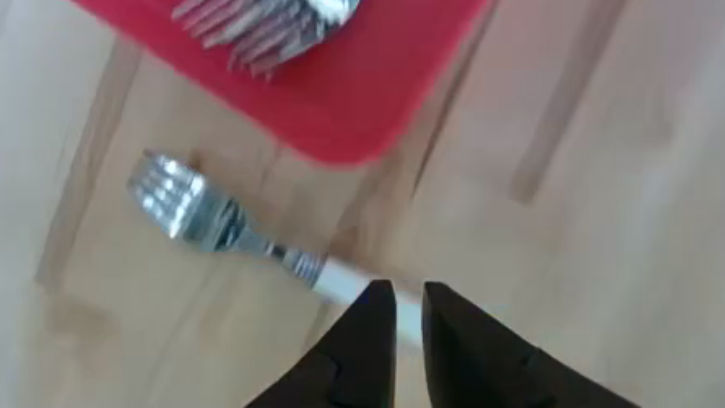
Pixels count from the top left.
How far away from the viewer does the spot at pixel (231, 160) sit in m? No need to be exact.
0.21
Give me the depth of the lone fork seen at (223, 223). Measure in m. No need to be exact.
0.21
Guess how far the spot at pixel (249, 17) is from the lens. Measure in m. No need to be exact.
0.18
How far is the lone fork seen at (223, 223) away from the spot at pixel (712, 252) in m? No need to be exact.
0.19
